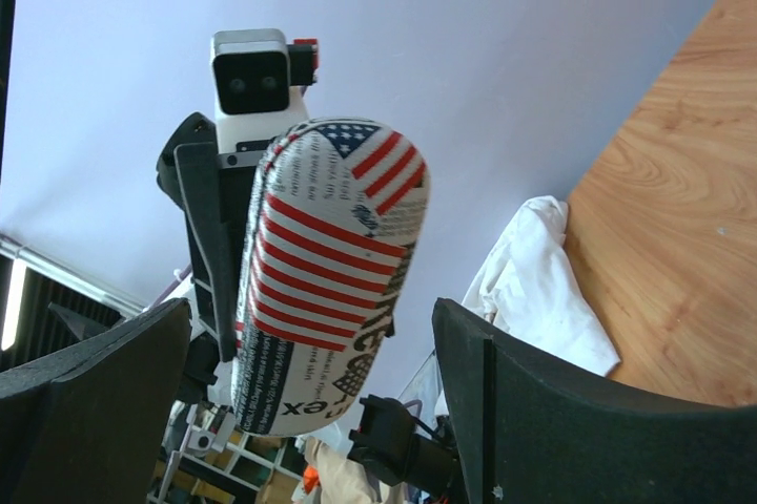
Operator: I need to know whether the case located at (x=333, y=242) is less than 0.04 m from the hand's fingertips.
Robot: yes
